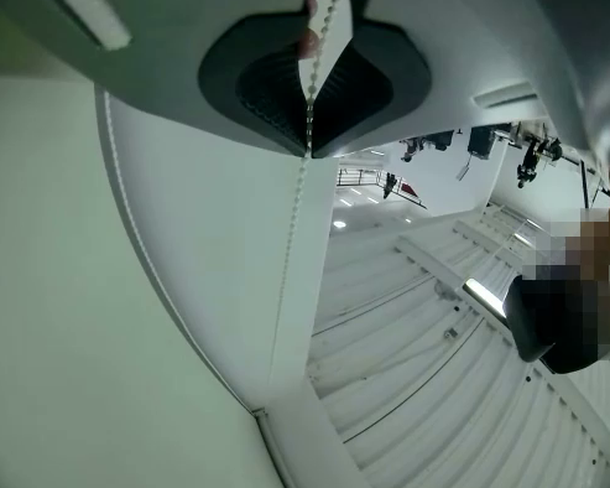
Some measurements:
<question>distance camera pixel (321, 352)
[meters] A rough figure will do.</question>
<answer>approx. 1.2 meters</answer>
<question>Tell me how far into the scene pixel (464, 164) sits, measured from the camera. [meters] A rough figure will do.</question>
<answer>approx. 3.3 meters</answer>
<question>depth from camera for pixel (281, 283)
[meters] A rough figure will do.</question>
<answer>approx. 0.3 meters</answer>
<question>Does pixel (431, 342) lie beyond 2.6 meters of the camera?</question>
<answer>no</answer>
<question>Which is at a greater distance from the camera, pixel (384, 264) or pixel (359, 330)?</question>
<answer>pixel (384, 264)</answer>
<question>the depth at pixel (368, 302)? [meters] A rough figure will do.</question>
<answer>approx. 1.5 meters</answer>
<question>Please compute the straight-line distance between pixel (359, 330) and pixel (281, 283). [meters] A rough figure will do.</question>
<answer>approx. 1.3 meters</answer>
